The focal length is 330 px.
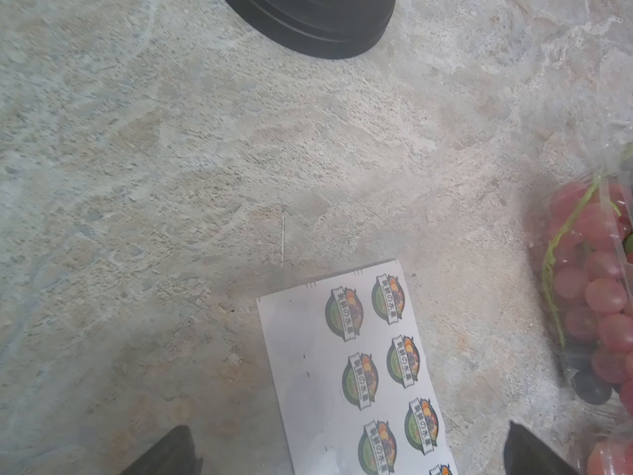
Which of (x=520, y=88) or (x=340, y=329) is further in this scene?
(x=520, y=88)

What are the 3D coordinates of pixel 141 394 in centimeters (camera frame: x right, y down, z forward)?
(-6.0, 5.2, 12.3)

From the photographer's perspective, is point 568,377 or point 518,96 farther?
point 518,96

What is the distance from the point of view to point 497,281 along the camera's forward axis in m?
0.18

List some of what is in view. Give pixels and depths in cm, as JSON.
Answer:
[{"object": "sheet", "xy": [353, 387], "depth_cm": 14.4}]

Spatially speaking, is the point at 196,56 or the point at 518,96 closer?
the point at 196,56

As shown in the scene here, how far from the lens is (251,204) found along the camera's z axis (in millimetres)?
152

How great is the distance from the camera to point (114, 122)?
0.14 metres

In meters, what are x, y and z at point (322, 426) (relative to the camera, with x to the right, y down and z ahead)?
(0.003, 0.073, 0.137)

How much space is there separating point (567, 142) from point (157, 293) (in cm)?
29.4

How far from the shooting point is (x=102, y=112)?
0.14 m

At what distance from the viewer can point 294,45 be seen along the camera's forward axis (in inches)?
7.06

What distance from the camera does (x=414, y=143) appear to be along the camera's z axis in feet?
0.63

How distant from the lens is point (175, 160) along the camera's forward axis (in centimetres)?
14.7

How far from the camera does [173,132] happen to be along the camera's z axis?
0.491 ft

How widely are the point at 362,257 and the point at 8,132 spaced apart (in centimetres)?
14.2

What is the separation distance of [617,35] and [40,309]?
49.6 cm

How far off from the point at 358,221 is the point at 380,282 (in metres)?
0.03
